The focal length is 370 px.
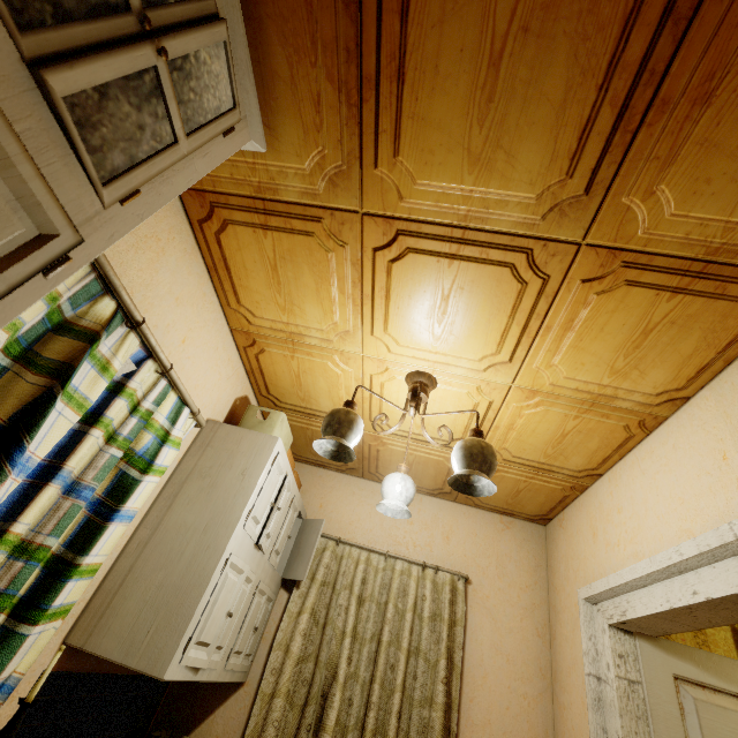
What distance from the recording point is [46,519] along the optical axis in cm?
128

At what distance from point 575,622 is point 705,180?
8.20 ft

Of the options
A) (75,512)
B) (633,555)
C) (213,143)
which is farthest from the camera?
(633,555)

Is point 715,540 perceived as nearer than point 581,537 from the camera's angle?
Yes

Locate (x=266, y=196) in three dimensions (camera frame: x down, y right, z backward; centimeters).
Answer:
(-71, -42, -153)

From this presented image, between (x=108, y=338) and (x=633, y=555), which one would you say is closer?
(x=108, y=338)

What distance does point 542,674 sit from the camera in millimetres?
2494

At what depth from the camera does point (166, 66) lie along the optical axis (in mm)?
833

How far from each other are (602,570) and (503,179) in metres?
2.23

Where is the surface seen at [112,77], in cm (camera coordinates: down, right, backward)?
(-57, -50, -72)

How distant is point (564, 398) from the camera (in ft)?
6.39

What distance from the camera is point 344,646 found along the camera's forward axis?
2471 millimetres

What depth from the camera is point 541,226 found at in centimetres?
133

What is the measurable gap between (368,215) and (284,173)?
361mm

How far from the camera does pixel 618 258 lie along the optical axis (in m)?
1.35

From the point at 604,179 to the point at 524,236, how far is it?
288 mm

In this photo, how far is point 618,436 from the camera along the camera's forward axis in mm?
2059

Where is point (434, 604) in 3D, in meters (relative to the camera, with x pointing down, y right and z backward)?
(1.69, 0.47, -2.64)

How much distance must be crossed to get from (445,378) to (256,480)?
1.17 meters

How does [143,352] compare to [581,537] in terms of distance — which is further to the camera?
[581,537]

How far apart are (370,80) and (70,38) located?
0.79 meters

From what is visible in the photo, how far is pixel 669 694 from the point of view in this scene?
1.78 m

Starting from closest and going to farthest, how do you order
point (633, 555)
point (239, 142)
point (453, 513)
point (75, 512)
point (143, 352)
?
1. point (239, 142)
2. point (75, 512)
3. point (143, 352)
4. point (633, 555)
5. point (453, 513)
